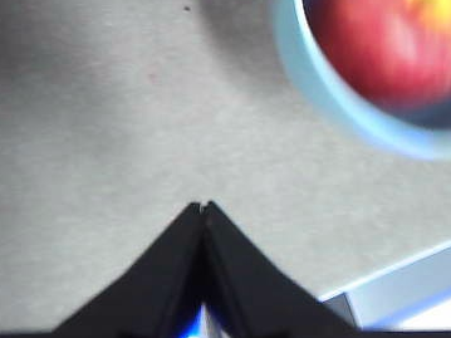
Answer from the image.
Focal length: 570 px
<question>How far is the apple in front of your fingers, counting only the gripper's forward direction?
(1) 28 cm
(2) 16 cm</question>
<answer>(2) 16 cm</answer>
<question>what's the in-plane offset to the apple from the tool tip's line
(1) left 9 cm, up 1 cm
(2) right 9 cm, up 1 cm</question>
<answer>(2) right 9 cm, up 1 cm</answer>
